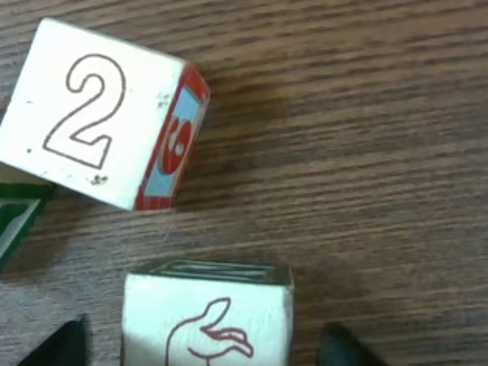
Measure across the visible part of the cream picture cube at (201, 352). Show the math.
Actual size ≈ 2.8 cm
Endpoints: (122, 349), (289, 356)
Size in the image = √((289 - 122)² + (356 - 349)²) = 167 px
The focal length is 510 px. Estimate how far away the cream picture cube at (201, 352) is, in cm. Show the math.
Distance = focal length × actual size / size in the image = 510 × 2.8 / 167 = 8.6 cm
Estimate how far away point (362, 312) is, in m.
0.110
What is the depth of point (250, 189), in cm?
11.6
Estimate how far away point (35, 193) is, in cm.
11.5
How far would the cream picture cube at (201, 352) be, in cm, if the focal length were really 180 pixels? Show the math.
Distance = focal length × actual size / size in the image = 180 × 2.8 / 167 = 3.0 cm
